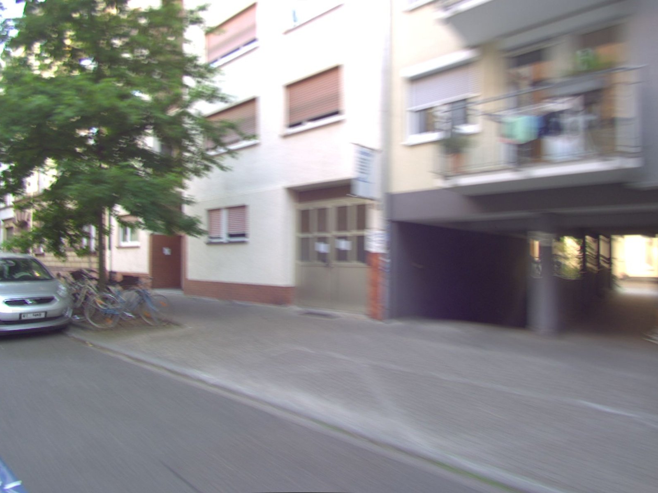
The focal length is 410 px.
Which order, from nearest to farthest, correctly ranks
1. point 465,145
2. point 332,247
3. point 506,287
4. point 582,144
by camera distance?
point 582,144
point 465,145
point 332,247
point 506,287

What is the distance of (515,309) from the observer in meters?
16.0

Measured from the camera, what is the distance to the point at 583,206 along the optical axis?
679cm

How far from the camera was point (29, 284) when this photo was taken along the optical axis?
294 inches

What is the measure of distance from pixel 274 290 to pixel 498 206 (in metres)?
5.97

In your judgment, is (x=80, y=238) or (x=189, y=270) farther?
(x=189, y=270)

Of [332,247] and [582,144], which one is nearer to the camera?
[582,144]

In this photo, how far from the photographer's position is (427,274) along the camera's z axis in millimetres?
10079

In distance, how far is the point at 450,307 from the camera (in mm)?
11061

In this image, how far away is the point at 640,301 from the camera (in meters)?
13.0

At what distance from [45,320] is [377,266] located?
656cm

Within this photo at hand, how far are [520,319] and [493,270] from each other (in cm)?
389

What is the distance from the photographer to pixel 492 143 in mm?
7582

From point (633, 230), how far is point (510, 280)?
4.06 meters

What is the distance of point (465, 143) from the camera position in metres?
6.81

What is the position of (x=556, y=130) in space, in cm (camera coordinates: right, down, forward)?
(347, -173, 650)

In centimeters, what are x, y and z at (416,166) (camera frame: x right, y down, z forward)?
(178, -159, 848)

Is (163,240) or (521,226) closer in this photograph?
(521,226)

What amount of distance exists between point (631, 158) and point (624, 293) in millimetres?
12992

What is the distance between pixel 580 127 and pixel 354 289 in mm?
5391

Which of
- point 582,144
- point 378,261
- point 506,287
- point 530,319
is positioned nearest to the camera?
point 582,144

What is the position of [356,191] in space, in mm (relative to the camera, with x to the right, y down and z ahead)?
(642, -1279, 9835)

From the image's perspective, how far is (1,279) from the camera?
7.35 m
